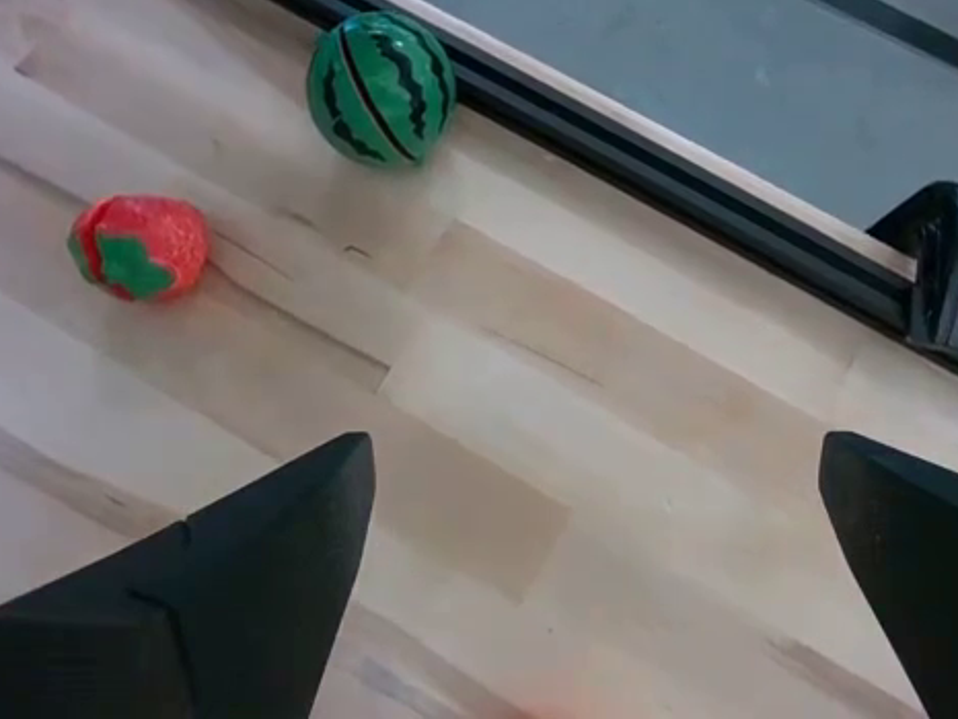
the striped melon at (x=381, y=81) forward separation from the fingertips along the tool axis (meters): 0.19
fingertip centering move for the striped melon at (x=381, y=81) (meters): 0.08 left, 0.06 up
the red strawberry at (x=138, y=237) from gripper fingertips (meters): 0.23
